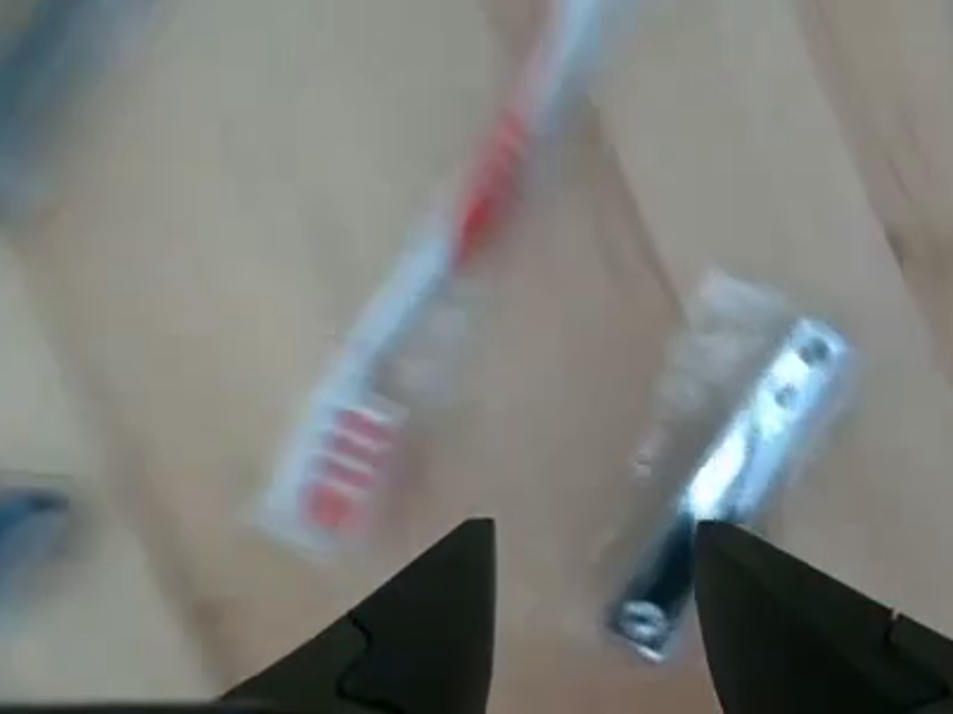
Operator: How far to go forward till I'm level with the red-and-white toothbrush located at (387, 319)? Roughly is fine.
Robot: 7 centimeters
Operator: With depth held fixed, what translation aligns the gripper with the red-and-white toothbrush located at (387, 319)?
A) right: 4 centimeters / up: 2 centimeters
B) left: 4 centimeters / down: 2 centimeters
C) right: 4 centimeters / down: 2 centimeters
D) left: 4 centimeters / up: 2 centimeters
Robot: D)
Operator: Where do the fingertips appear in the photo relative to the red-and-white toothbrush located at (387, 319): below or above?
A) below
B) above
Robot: A)
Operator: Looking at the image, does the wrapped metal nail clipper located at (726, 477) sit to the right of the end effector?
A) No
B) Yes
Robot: B)
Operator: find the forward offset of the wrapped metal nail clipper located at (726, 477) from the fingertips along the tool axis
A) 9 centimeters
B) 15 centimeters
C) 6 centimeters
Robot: C)
